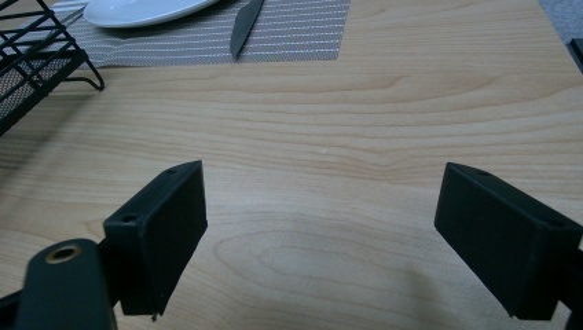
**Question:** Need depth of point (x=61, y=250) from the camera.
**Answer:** 5.8cm

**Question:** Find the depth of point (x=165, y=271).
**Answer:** 7.0cm

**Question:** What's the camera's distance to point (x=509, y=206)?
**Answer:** 6.9cm

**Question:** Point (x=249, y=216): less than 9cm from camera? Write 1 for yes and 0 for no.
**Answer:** 0

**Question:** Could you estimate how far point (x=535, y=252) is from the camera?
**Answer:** 6.3cm

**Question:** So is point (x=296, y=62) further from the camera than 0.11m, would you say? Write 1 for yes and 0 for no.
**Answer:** 1

